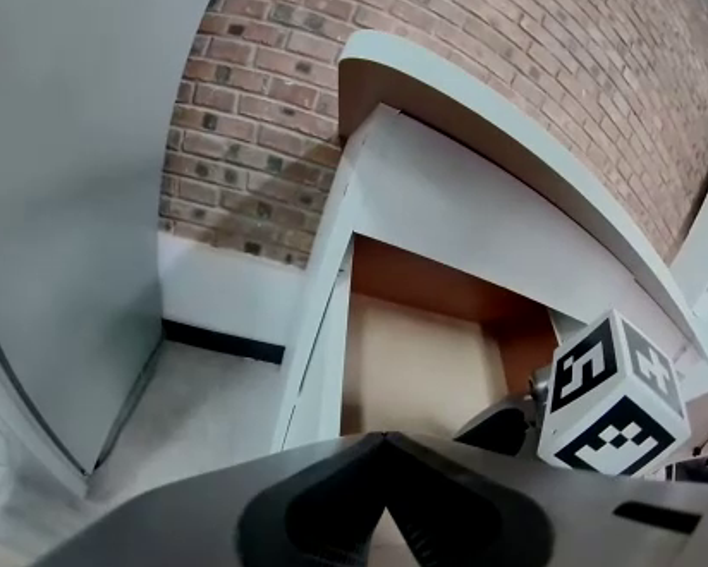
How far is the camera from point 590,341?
0.408ft

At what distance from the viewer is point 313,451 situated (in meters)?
0.08

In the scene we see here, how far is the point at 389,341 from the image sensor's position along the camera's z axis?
0.985ft

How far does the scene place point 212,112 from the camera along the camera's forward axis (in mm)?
545

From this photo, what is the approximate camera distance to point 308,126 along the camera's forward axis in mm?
588

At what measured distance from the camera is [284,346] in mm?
841

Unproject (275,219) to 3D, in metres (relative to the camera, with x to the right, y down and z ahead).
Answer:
(-0.210, -0.175, 0.690)

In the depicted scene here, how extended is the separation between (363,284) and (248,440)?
610mm

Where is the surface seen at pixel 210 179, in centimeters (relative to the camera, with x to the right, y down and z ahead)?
(-37.0, -27.2, 62.1)

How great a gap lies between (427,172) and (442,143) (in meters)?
0.02

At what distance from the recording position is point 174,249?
67.5 centimetres

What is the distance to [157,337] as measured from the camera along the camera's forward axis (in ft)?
2.36

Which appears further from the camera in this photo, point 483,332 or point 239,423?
point 239,423

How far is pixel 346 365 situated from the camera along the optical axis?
0.866 feet

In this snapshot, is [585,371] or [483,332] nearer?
[585,371]

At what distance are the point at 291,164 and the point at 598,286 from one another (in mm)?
659

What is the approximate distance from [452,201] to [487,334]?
28.4 centimetres

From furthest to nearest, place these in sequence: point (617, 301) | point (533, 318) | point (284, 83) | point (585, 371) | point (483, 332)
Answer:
point (284, 83) → point (483, 332) → point (533, 318) → point (617, 301) → point (585, 371)

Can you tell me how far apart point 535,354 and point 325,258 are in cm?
30.9

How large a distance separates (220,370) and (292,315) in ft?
0.96

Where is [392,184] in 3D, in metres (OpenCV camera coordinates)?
(0.023, -0.062, 0.157)

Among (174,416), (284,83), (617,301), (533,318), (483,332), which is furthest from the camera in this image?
(174,416)

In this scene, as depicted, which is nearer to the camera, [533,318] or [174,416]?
[533,318]
